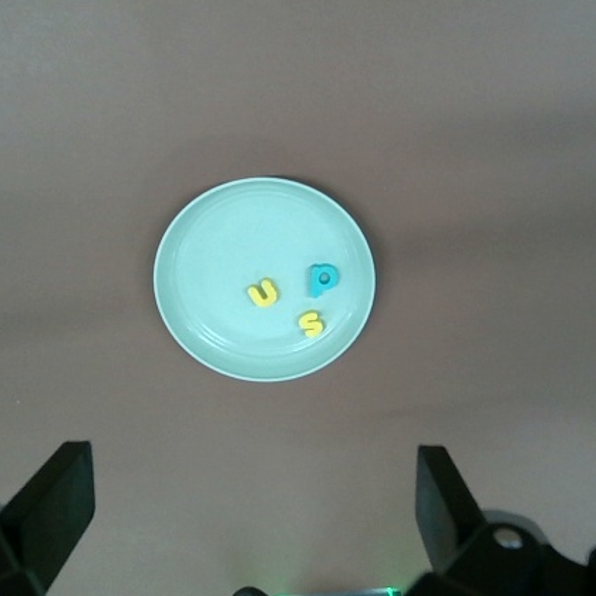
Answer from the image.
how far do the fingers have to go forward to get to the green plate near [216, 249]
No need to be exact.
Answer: ~34 centimeters
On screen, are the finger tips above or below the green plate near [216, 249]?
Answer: below
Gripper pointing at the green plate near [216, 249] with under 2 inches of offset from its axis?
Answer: nope
